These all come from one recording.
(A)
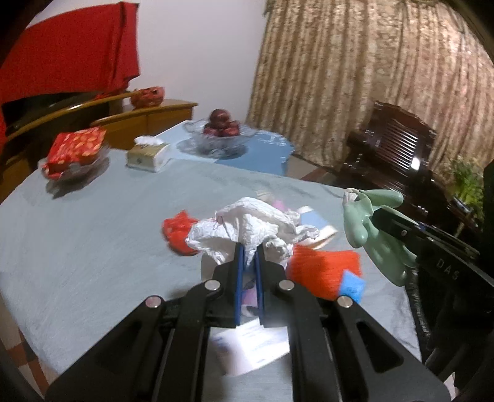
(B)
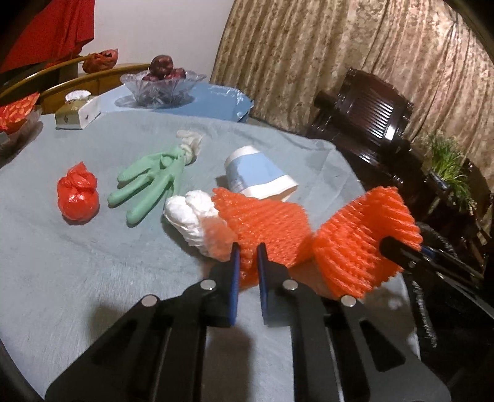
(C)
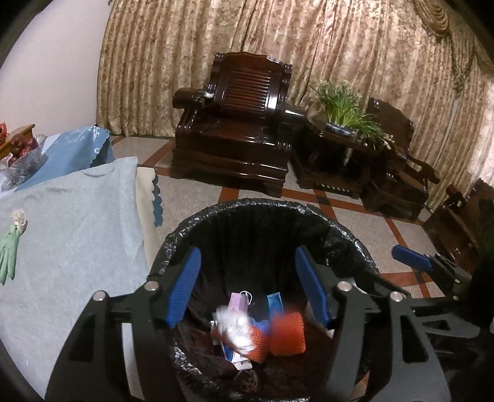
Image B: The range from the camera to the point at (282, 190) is 22 centimetres.
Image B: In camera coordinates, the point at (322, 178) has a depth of 33 centimetres.
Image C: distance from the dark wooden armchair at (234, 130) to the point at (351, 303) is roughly 138 centimetres
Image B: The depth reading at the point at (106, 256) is 14 centimetres.
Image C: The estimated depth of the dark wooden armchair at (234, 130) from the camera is 130 centimetres.
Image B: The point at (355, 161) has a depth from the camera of 108 centimetres.
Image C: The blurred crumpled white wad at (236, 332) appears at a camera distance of 30 centimetres.
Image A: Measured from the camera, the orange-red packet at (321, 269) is 24 centimetres away.
